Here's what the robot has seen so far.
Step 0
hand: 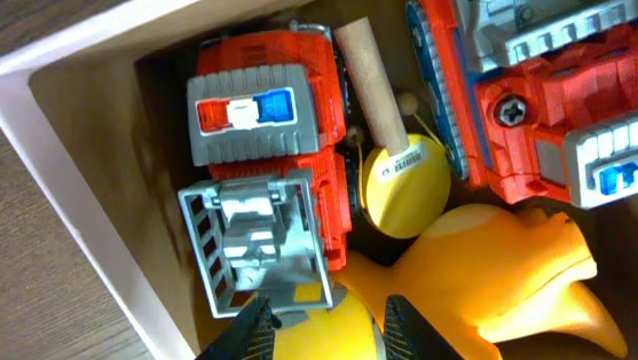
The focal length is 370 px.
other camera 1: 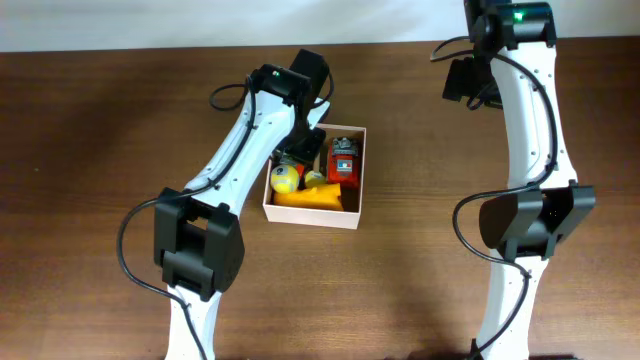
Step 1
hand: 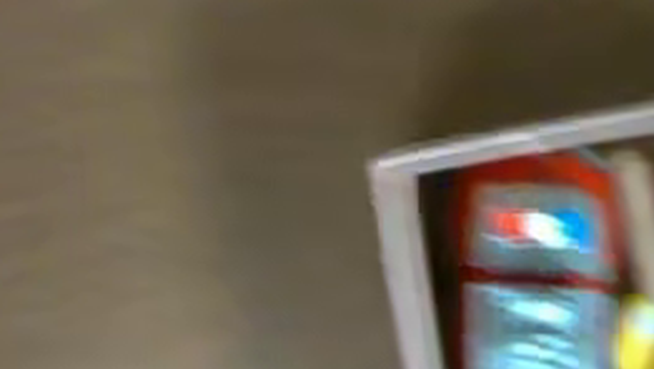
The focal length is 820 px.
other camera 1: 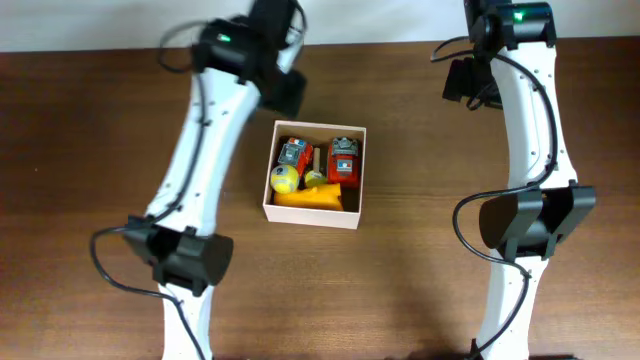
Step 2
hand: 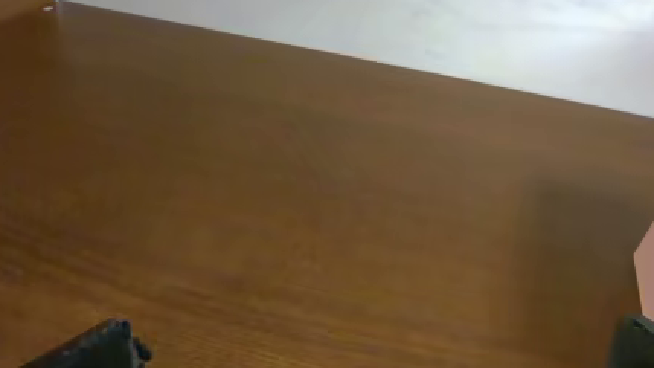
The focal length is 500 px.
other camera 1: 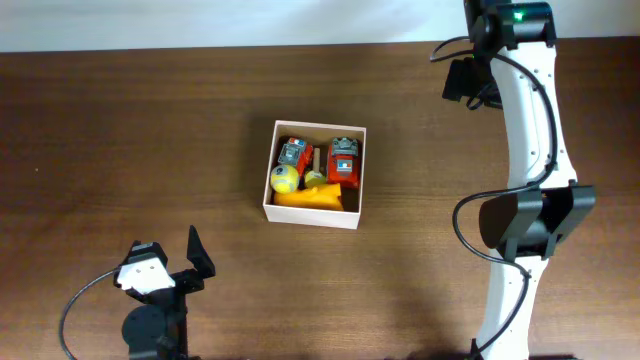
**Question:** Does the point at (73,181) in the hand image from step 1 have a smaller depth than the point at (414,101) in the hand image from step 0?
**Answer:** nope

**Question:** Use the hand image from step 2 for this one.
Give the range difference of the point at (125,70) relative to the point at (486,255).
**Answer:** about 201mm

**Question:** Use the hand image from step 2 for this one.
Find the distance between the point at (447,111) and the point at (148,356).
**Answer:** about 373mm

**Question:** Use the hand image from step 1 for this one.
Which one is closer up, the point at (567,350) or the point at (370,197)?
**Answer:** the point at (567,350)

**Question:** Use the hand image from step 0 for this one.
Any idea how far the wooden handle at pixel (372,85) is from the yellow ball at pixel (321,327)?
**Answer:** about 95mm

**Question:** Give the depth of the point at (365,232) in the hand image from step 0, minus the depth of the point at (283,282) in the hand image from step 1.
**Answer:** -164mm

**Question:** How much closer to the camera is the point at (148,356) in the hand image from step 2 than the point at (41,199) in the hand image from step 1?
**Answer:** 91mm

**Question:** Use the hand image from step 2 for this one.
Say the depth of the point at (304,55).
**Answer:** about 611mm

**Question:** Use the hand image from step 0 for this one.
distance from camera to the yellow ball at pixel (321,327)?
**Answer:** about 127mm

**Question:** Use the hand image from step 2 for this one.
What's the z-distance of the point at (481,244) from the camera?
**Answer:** about 359mm

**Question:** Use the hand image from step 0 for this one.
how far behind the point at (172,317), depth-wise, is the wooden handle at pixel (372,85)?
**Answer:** about 33mm

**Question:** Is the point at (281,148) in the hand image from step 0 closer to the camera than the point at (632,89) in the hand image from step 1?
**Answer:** yep

